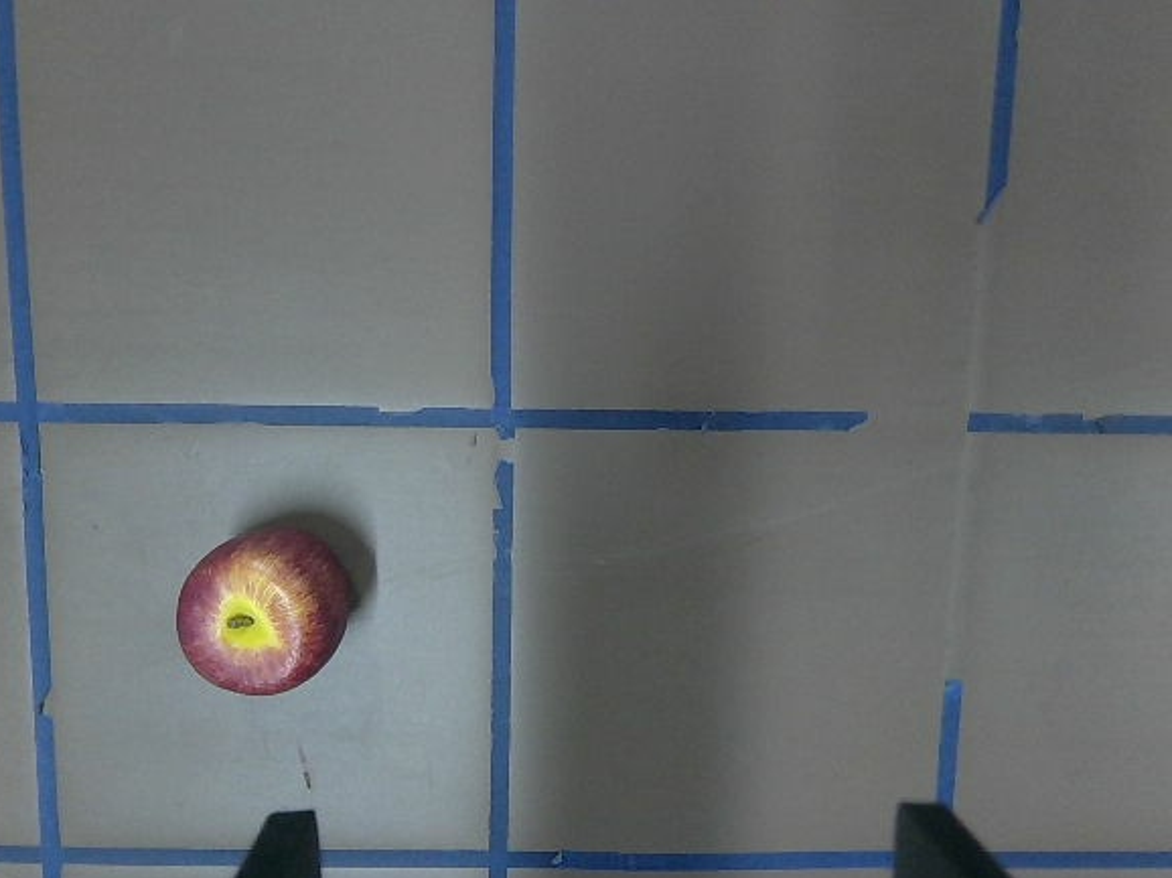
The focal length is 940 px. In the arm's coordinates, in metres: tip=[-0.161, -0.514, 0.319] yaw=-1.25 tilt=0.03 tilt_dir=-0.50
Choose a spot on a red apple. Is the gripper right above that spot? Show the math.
Red apple: at (264, 605)
Spot straight below the gripper: (544, 540)
Gap right in the image ≈ -0.129 m
Gap up in the image ≈ -0.018 m
Image right, in the arm's axes = (cos(yaw), sin(yaw)) = (cos(-1.25), sin(-1.25)) = (0.315, -0.949)
Image up, in the arm's axes = (-sin(yaw), cos(yaw)) = (0.949, 0.315)
Move = gap right × image right + gap up × image up = -0.129 × (0.315, -0.949) + (-0.018) × (0.949, 0.315) = (-0.058, 0.117) m
Goal = tip + move = (-0.161, -0.514) + (-0.058, 0.117) = (-0.219, -0.397) m
Length of the move = √((-0.058)² + 0.117²) = 0.131 m
Lined up (within 0.02 m)? 0.131 ≥ 0.02, so no
